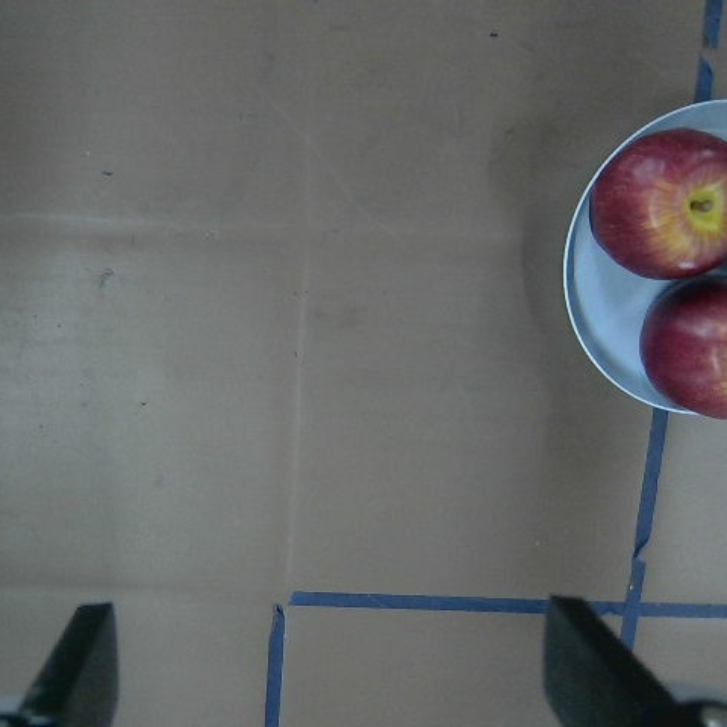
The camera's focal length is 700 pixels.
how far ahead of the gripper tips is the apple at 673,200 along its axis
21.1 centimeters
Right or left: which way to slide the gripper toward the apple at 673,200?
Right
